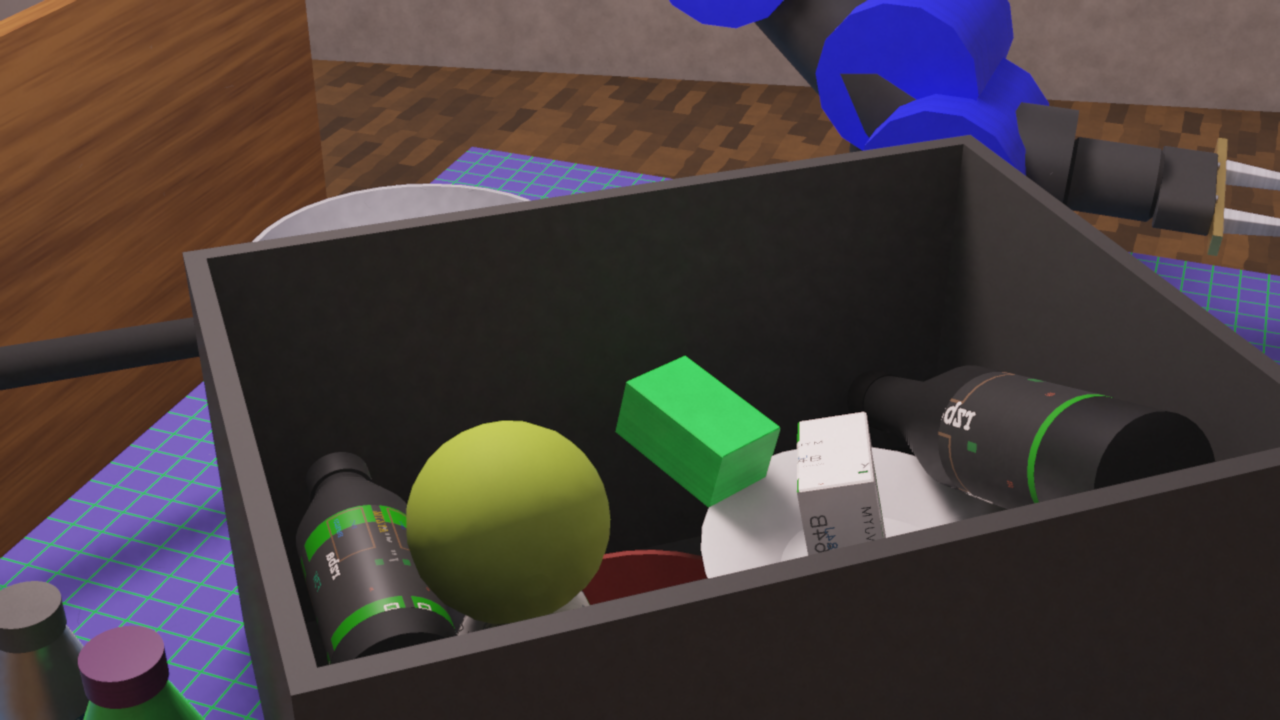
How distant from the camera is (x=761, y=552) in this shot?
0.72 m

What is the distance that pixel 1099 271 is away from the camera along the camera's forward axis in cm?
72.1

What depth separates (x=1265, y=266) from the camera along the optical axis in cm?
295.5

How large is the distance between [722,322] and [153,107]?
22.41 inches

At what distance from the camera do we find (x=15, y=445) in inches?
43.57

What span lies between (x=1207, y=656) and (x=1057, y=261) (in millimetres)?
213

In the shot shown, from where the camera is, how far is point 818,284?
82.9 centimetres

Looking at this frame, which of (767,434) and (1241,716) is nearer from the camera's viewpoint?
(1241,716)

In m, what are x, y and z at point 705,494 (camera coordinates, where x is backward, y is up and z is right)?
(-0.729, -0.062, 0.030)

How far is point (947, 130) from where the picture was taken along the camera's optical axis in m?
0.95

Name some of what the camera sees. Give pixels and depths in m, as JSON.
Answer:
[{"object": "bottle", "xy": [1025, 434], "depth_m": 0.671}]

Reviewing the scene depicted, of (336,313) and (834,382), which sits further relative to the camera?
(834,382)

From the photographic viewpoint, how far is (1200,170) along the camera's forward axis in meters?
0.98

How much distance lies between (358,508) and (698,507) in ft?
0.79

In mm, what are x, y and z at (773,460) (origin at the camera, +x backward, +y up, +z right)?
(-767, -49, 64)

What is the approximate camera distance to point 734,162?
334.5 centimetres

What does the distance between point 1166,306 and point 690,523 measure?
0.999ft

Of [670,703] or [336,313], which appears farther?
[336,313]
